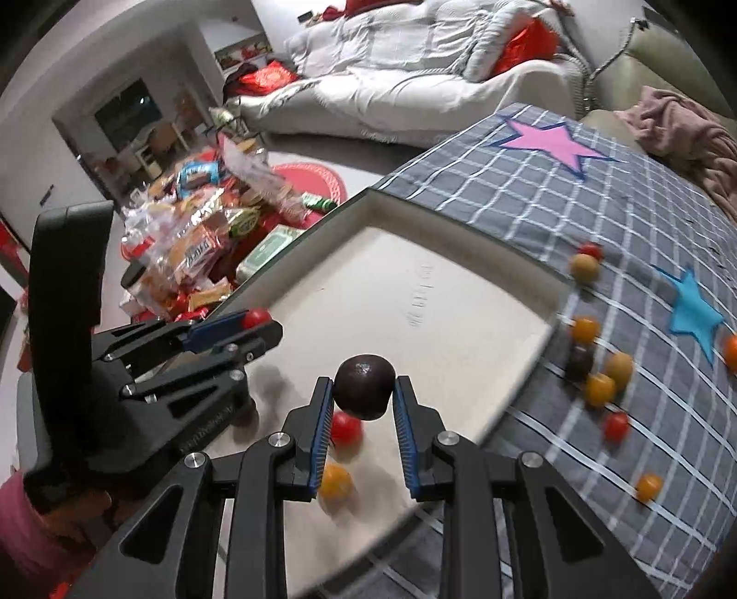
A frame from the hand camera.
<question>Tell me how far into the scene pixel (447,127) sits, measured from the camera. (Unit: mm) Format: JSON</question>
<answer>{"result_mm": 890}</answer>
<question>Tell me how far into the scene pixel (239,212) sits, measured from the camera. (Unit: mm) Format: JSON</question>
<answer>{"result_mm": 531}</answer>
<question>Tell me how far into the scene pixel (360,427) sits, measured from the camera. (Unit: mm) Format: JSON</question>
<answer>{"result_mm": 165}</answer>
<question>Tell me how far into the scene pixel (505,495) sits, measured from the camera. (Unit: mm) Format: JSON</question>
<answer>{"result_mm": 60}</answer>
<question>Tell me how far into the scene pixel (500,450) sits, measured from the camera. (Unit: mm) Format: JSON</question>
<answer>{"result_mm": 145}</answer>
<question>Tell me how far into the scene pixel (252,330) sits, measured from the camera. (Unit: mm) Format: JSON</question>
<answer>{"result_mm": 162}</answer>
